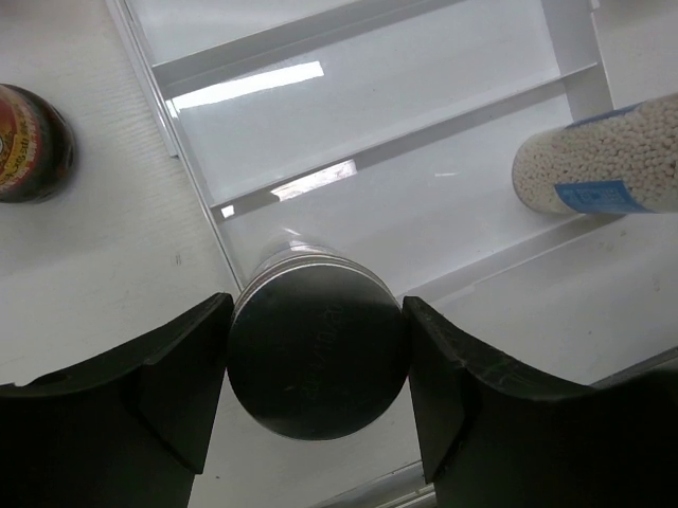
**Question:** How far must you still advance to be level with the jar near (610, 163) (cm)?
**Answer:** About 9.1 centimeters

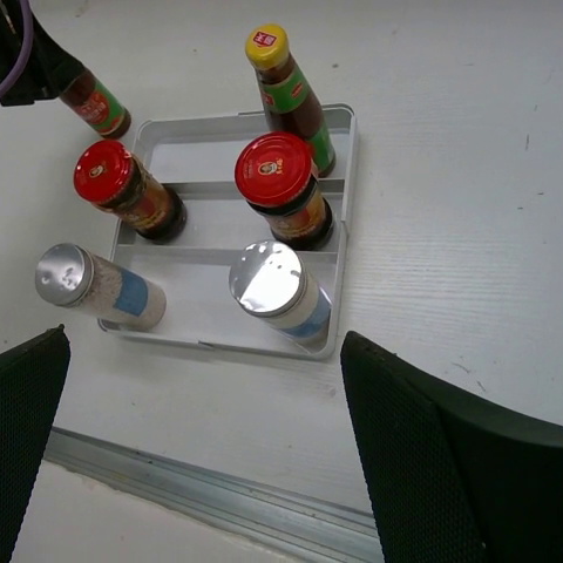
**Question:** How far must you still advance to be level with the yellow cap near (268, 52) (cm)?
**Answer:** About 27.3 centimeters

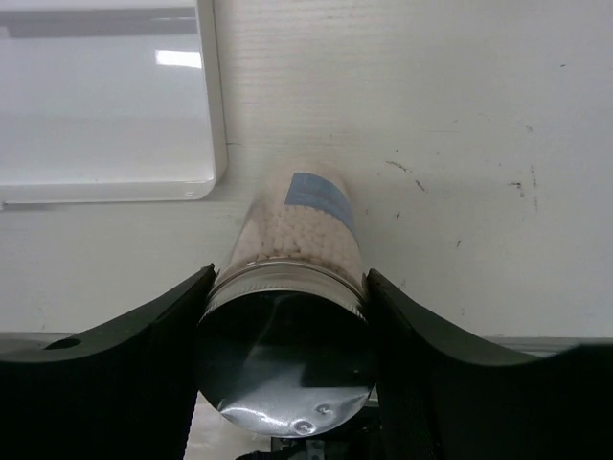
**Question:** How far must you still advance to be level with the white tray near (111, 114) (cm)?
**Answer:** About 13.0 centimeters

